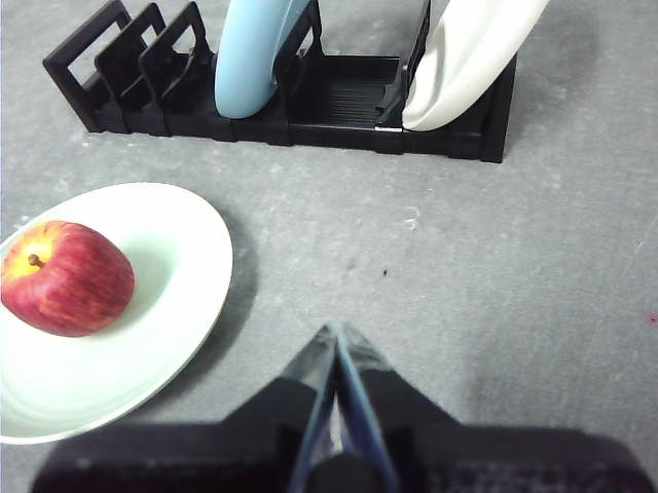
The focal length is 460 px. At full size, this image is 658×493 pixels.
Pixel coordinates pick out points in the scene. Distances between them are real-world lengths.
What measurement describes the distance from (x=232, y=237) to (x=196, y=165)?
100mm

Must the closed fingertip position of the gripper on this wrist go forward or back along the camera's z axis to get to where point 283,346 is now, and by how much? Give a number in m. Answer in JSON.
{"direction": "forward", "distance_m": 0.166}

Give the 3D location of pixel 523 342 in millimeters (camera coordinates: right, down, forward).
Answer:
(110, 58, 275)

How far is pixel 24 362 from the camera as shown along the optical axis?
31.2cm

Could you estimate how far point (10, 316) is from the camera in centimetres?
33.4

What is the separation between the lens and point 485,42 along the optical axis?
25.7 cm

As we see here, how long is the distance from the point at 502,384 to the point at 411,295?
77 mm

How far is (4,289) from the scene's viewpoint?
0.896ft

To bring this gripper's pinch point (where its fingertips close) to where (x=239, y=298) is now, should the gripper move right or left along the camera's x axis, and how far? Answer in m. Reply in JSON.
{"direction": "left", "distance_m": 0.069}

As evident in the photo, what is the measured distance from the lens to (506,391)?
0.851ft

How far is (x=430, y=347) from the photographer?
28.3cm

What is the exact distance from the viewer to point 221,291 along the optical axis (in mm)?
305

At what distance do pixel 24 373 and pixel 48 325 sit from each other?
2.29 inches

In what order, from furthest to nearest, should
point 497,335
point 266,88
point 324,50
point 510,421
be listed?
point 324,50, point 266,88, point 497,335, point 510,421

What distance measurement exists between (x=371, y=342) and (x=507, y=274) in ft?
0.33

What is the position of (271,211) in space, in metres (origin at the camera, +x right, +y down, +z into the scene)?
(-0.053, -0.028, 0.375)

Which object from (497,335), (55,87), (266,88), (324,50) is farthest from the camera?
(55,87)

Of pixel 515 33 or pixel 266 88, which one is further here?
pixel 266 88

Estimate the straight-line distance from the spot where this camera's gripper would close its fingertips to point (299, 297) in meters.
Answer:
0.19

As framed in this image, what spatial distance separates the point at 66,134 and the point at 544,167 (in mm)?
463

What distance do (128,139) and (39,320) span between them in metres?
0.24

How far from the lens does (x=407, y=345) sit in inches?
11.27

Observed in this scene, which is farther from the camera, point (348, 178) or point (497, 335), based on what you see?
point (348, 178)

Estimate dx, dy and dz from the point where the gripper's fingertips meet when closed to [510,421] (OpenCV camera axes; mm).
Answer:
(93, 69, 116)

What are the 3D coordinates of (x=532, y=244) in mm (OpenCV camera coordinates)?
(132, 0, 316)

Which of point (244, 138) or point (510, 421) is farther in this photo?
point (244, 138)

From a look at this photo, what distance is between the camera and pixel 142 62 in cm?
39.8
